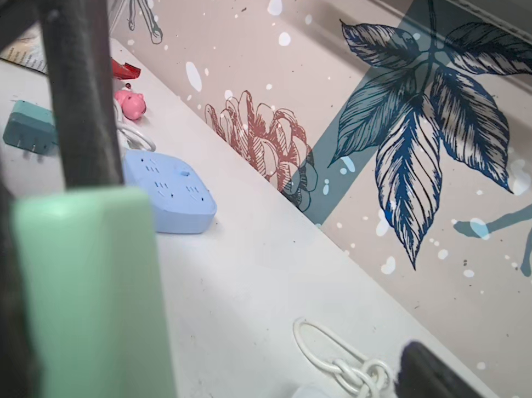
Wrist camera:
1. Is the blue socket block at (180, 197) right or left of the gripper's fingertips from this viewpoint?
Left.
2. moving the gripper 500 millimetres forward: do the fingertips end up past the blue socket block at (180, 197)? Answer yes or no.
Yes.
